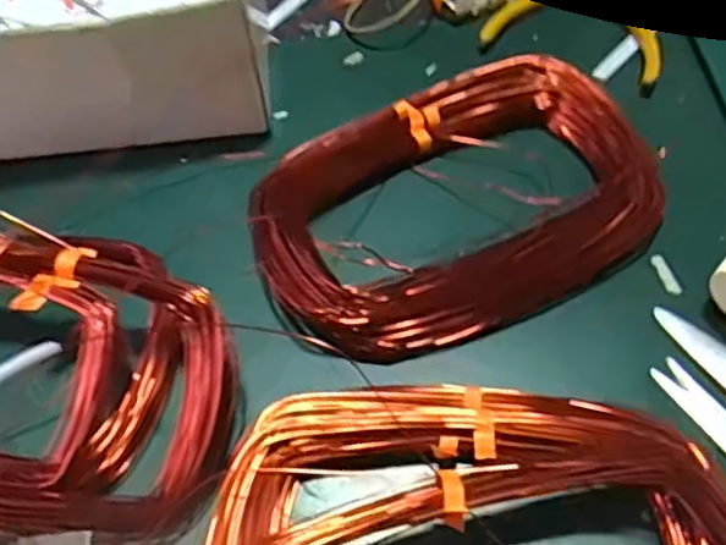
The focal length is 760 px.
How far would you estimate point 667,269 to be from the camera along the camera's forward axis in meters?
0.327

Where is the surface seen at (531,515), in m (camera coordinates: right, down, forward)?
(0.062, 0.089, 0.280)

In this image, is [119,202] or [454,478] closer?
[454,478]

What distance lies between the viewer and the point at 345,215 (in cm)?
35.2

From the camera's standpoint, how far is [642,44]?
0.396 metres

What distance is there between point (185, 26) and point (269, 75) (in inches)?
3.31

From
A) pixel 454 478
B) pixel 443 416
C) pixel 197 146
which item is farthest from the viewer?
pixel 197 146

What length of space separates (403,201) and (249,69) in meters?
0.093

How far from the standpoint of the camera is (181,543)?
28.0cm

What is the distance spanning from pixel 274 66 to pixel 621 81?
180 mm

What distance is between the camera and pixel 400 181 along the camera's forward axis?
1.191 feet

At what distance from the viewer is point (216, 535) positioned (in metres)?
0.260

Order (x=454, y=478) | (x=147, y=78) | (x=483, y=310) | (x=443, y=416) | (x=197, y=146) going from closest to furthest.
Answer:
1. (x=454, y=478)
2. (x=443, y=416)
3. (x=483, y=310)
4. (x=147, y=78)
5. (x=197, y=146)

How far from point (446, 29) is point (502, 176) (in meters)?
0.106

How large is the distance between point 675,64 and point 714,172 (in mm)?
72

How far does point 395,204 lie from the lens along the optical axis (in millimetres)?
359

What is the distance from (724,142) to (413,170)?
0.146m

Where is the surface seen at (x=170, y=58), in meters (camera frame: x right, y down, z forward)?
(-0.085, -0.095, 0.337)

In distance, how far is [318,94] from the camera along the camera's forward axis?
403 millimetres

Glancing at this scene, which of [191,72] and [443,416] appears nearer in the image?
[443,416]

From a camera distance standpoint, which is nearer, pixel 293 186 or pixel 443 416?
pixel 443 416

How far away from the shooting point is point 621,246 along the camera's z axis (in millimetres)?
324

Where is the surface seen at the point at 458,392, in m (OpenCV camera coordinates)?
(0.036, 0.045, 0.288)
